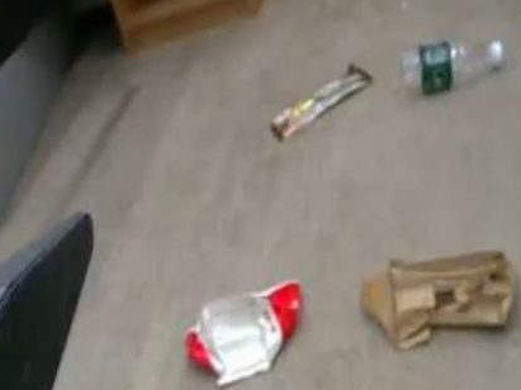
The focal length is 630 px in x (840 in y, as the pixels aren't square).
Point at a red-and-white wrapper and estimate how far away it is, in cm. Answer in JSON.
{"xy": [241, 329], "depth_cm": 78.6}
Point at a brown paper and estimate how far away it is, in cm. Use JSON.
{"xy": [443, 298], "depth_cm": 71.6}
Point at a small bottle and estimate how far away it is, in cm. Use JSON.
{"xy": [450, 65], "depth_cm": 108.5}
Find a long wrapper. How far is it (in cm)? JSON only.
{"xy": [321, 101], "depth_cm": 120.8}
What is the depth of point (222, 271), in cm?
93.4
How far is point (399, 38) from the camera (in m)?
1.313
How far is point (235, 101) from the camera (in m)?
1.339
